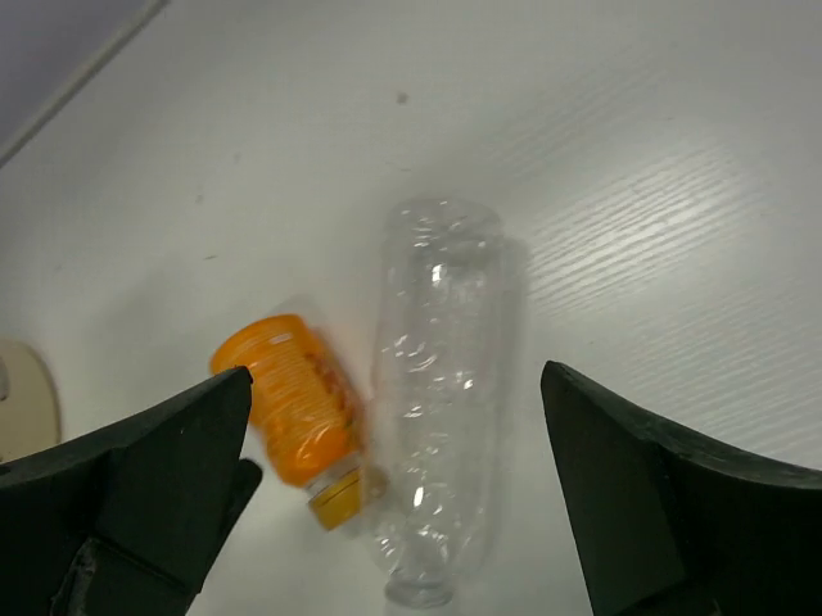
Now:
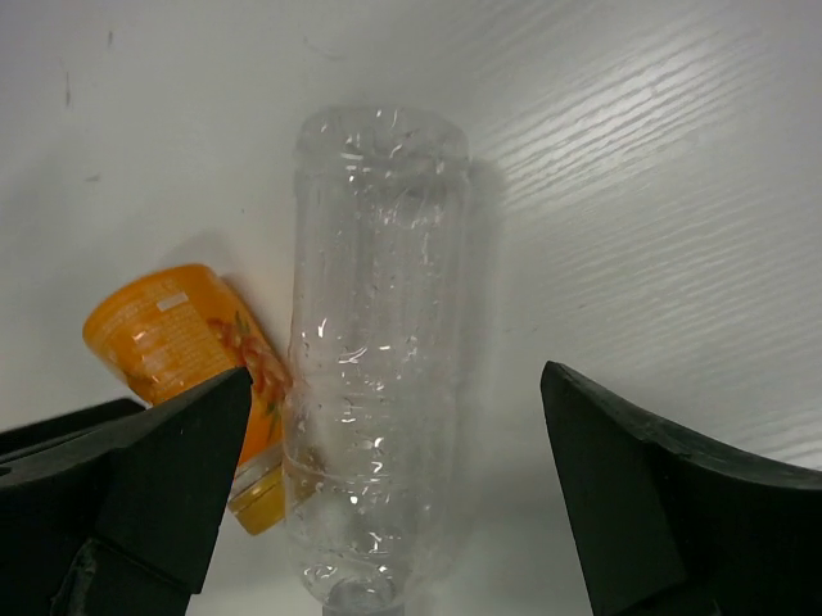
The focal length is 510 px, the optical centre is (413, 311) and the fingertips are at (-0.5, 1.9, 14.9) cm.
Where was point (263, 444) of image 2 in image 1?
[342, 452]
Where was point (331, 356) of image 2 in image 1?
[401, 378]
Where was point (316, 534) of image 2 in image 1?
[385, 519]
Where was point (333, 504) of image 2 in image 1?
[398, 495]
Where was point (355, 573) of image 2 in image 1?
[413, 548]
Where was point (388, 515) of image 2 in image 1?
[440, 500]
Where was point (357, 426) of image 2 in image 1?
[419, 429]
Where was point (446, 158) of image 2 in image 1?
[487, 236]
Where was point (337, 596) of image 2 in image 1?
[398, 570]
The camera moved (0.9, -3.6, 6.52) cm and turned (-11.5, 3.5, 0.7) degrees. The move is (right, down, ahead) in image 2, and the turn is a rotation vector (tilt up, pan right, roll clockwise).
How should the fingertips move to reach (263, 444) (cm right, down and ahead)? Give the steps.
In image 1: (342, 452)
Lens distortion: small
Corrected for the turn = (342, 452) rotated by (11.5, -3.5, -0.7) degrees = (314, 348)
Shift in y = 348 − 444 = -96 px
Pixels from centre = 348 − 311 = 37 px
Depth = (focal length × move down − pixels from centre × move ahead) ÷ shift = (510 × (-3.6) − 37 × 6.52) ÷ (-96) = (-1836 − 241.24) ÷ (-96) = -2077.24 ÷ (-96) = 21.6 cm
Right of the camera = (x − centre x) × depth ÷ focal length = (263 − 413) × 21.6 ÷ 510 = -6.4 cm
Down from the camera = (y − centre y) × depth ÷ focal length = (444 − 311) × 21.6 ÷ 510 = 5.6 cm
From the fingertips = (right, down, depth) − fingertips = (-6.4, 5.6, 21.6) − (-0.5, 1.9, 14.9) = (-5.9, 3.7, 6.7) cm
Between the fingers? no
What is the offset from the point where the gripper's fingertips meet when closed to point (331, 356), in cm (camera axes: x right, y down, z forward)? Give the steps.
In image 1: (401, 378)
Lens distortion: small
Corrected for the turn = (401, 378) rotated by (11.5, -3.5, -0.7) degrees = (370, 276)
Shift in y = 276 − 356 = -80 px
Pixels from centre = 276 − 311 = -35 px
Depth = (focal length × move down − pixels from centre × move ahead) ÷ shift = (510 × (-3.6) − (-35) × 6.52) ÷ (-80) = (-1836 − (-228.2)) ÷ (-80) = -1607.8 ÷ (-80) = 20.1 cm
Right of the camera = (x − centre x) × depth ÷ focal length = (331 − 413) × 20.1 ÷ 510 = -3.2 cm
Down from the camera = (y − centre y) × depth ÷ focal length = (356 − 311) × 20.1 ÷ 510 = 1.8 cm
From the fingertips = (right, down, depth) − fingertips = (-3.2, 1.8, 20.1) − (-0.5, 1.9, 14.9) = (-2.7, -0.1, 5.2) cm
Between the fingers? no
